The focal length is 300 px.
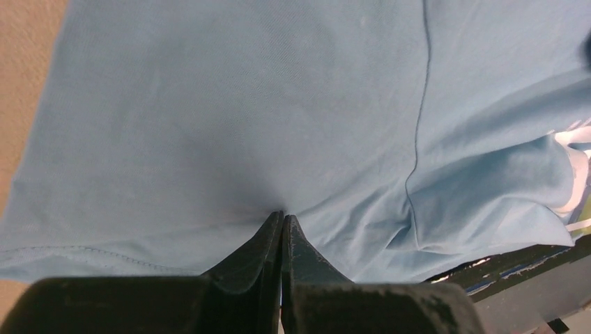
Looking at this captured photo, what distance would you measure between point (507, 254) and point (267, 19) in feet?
1.084

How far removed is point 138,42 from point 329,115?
2.78 inches

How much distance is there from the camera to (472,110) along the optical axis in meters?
0.144

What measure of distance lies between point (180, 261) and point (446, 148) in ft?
0.486

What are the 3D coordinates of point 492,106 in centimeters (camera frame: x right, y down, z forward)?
(9.4, -3.0, 14.6)

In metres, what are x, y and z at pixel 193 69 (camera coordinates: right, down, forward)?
(-0.034, -0.032, 0.096)

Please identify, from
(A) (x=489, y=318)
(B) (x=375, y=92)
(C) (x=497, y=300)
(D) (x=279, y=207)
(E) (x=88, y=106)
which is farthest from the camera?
(A) (x=489, y=318)

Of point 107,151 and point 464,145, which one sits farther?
point 464,145

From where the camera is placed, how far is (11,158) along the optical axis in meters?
0.096

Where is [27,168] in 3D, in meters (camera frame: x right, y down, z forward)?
(-0.091, 0.000, 0.100)

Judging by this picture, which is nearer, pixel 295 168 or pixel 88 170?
pixel 88 170

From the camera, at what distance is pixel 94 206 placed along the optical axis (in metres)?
0.116

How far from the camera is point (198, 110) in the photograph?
105mm

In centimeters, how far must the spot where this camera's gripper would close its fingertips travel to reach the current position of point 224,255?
4.0

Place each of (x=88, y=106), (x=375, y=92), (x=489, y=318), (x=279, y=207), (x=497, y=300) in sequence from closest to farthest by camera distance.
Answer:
(x=88, y=106) → (x=375, y=92) → (x=279, y=207) → (x=497, y=300) → (x=489, y=318)

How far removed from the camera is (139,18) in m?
0.082

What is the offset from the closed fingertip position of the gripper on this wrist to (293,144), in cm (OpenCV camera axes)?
(0.5, -3.4, -2.2)

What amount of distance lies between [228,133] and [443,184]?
0.122 m

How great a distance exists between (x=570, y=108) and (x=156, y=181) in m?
0.196

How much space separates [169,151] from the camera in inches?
4.41

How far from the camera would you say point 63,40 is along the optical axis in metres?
0.080

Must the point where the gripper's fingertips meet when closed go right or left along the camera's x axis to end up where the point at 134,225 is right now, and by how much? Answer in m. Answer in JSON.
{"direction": "left", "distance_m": 0.063}

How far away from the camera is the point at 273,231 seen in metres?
0.113

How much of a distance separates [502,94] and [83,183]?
18.4 cm

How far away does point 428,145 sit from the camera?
0.150 meters

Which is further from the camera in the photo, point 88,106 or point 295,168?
point 295,168

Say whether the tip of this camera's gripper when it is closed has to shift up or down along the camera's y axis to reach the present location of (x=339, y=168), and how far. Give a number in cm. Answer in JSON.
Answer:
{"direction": "up", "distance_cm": 2.4}
